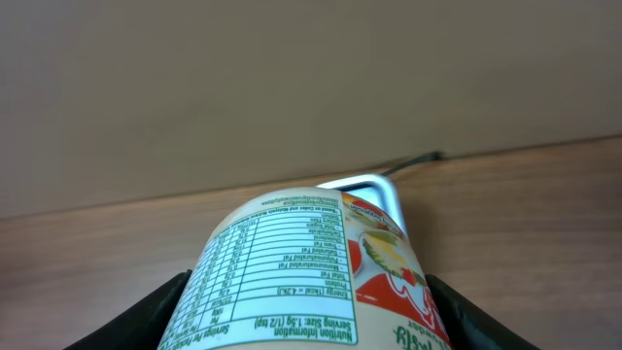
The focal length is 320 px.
Tell me how far into the scene the surface at (589, 108) sits, measured from the camera. Answer in a sentence.
It's about 311 mm away.
Kindly provide the distance between the round tub at (293, 262) and the surface at (99, 306). Tell me briefly.
Roughly 450 mm.
Give me the range from the camera to the surface at (110, 144). Answer in a sentence.
Its depth is about 345 mm.
